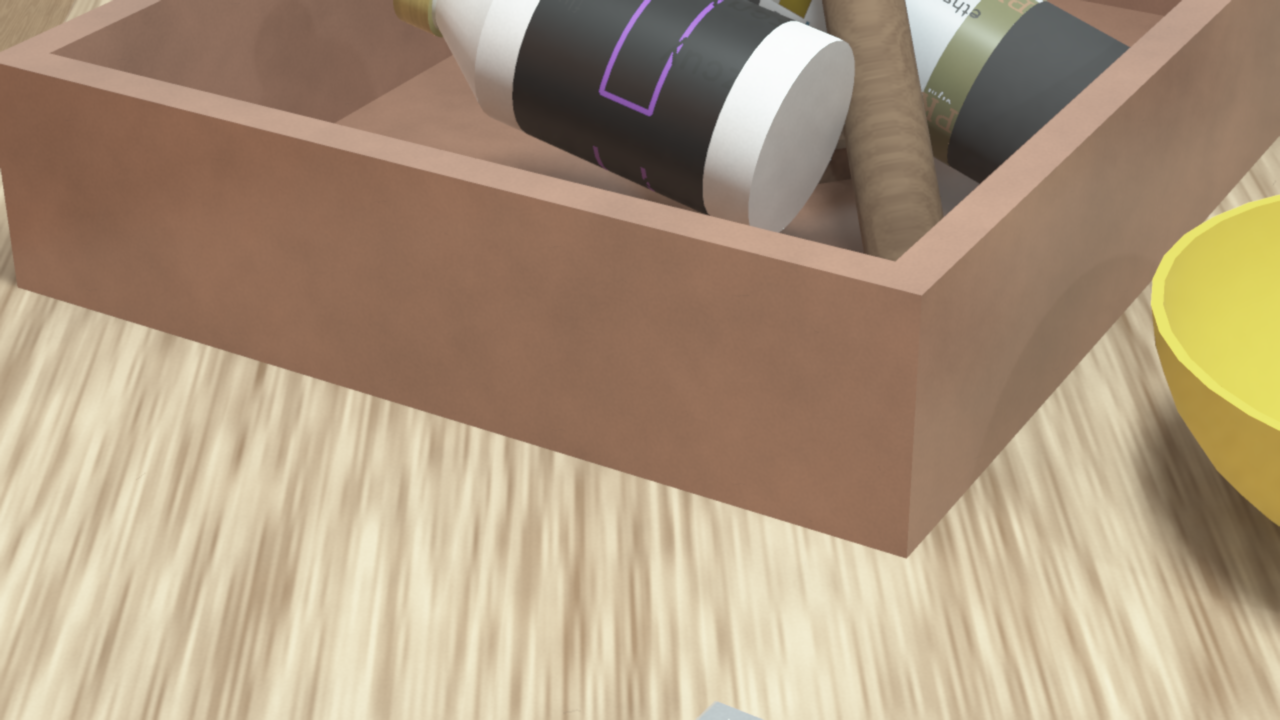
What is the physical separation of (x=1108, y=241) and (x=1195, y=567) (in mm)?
123

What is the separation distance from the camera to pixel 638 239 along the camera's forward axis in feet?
2.029

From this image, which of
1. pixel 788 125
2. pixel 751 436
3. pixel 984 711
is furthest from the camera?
pixel 788 125

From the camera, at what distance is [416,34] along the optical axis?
884 mm

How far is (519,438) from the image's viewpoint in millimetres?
669

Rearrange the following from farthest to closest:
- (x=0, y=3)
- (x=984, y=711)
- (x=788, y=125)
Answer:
(x=0, y=3), (x=788, y=125), (x=984, y=711)

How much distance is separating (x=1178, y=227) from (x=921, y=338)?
20.5 centimetres

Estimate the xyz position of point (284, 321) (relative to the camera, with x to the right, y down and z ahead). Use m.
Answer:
(-0.101, -0.011, 0.697)

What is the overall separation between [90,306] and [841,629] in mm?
272

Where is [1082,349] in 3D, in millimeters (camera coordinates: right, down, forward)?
(128, -3, 706)

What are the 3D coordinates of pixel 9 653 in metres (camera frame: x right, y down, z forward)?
(-0.151, 0.070, 0.584)

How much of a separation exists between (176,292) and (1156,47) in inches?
11.67

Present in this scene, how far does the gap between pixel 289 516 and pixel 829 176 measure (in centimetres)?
25.1

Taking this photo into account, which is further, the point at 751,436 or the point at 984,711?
the point at 751,436

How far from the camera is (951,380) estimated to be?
0.614m

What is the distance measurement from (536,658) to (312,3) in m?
0.322

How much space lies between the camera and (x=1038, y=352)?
67.1 cm

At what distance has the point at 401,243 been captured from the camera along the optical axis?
26.02 inches

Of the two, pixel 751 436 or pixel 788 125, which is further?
pixel 788 125

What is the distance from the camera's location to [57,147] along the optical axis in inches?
28.15

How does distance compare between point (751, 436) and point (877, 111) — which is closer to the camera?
point (751, 436)

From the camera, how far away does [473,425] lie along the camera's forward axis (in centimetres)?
67.6

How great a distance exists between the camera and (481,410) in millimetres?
672
